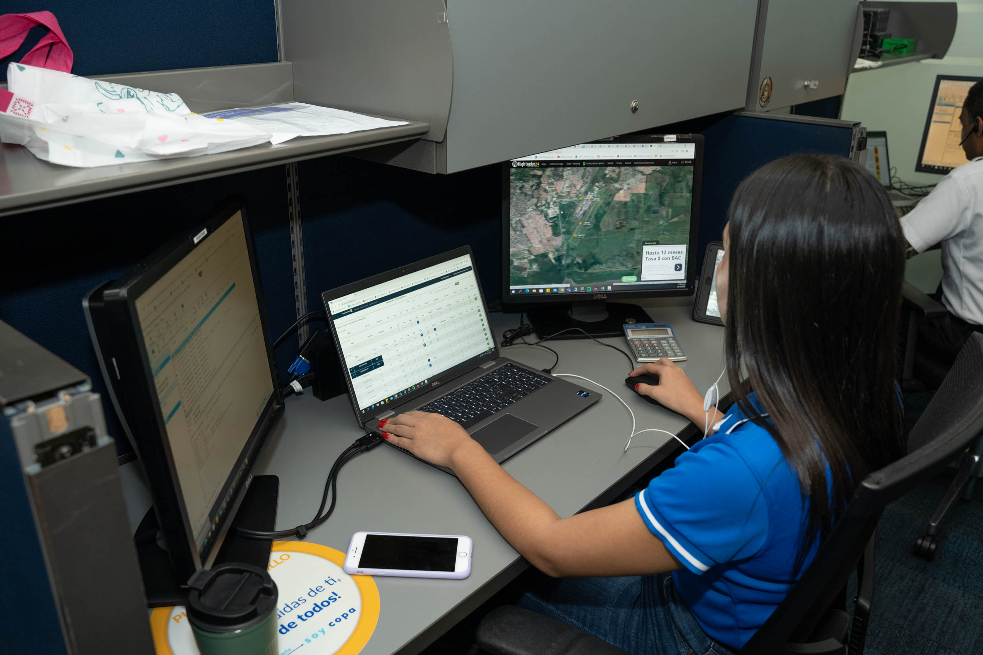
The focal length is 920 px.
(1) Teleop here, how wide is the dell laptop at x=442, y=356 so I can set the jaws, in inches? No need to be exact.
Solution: Approximately 11 inches.
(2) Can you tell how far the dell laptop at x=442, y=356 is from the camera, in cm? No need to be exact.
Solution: Close to 140 centimeters.
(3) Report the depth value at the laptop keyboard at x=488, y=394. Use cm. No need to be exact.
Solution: The laptop keyboard at x=488, y=394 sits about 138 centimeters away.
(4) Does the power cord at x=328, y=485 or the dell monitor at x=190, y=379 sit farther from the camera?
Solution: The power cord is farther.
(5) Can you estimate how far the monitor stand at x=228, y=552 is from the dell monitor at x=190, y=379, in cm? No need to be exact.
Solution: roughly 24 centimeters
